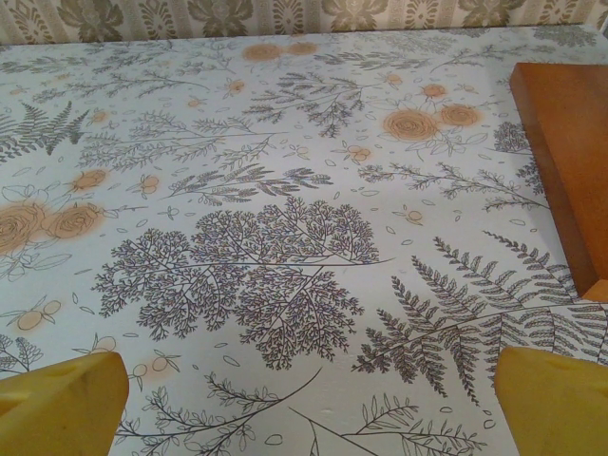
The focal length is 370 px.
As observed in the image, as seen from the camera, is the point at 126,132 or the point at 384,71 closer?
the point at 126,132

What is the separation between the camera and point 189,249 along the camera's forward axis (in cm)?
21.4

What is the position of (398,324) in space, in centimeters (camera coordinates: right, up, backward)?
(4.4, -4.7, -17.9)

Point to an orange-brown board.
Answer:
[570,142]

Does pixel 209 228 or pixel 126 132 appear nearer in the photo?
pixel 209 228

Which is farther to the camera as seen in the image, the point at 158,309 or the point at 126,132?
the point at 126,132

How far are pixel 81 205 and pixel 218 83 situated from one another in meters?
0.166

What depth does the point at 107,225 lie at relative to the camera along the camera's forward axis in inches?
8.98

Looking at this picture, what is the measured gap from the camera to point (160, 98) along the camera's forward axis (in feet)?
1.061

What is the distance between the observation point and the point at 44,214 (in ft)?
0.778

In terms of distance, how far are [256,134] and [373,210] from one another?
0.114m

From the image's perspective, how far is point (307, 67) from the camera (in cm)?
34.7

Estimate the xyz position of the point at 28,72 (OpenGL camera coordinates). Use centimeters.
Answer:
(-27.7, 15.5, -36.6)

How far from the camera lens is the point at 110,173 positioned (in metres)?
0.261

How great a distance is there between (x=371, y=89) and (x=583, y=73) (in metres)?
0.165

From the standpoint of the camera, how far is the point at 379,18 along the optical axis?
15.61 inches

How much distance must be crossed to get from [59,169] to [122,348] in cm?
16.2

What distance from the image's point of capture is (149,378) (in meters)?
0.167
